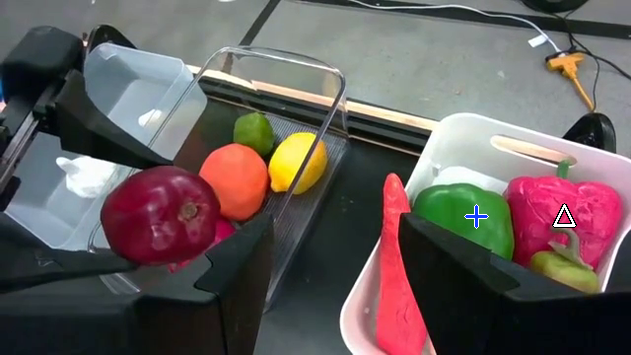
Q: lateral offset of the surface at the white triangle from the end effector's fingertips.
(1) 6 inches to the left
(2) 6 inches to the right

(2)

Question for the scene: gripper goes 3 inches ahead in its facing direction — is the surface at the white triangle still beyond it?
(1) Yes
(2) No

(1)

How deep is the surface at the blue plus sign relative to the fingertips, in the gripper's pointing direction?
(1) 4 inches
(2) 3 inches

(1)

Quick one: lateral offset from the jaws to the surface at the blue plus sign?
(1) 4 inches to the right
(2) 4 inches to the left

(1)

